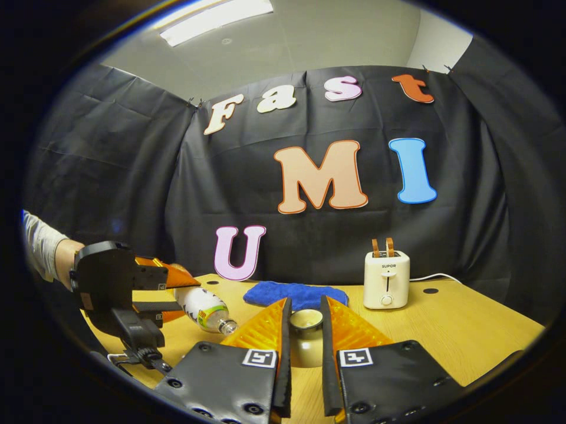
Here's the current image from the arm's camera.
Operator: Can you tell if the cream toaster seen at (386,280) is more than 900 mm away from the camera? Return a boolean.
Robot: False
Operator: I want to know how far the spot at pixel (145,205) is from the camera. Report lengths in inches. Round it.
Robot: It's about 37 in away.
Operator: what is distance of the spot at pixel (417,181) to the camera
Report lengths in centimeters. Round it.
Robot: Roughly 56 cm from the viewpoint.
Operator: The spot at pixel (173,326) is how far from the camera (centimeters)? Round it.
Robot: I'd estimate 32 cm.
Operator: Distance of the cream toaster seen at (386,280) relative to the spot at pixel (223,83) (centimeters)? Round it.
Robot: I'd say 184 cm.
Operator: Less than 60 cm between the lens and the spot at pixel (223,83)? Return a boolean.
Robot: False
